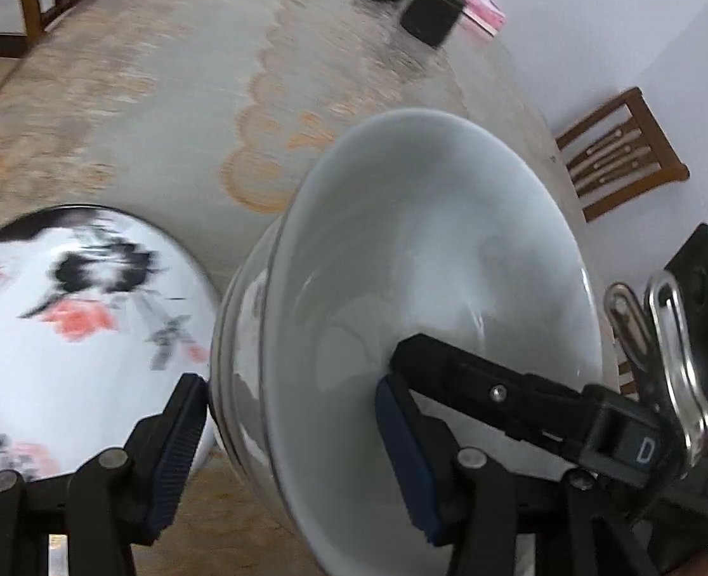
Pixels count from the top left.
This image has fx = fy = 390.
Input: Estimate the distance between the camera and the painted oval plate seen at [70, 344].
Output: 17 cm
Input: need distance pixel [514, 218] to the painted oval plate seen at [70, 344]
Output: 22 cm
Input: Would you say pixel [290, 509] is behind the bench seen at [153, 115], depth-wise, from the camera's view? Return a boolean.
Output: false
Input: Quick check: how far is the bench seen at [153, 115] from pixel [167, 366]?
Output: 22 cm
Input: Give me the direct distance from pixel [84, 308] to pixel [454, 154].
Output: 20 cm
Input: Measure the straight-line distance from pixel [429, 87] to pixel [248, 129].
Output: 31 cm
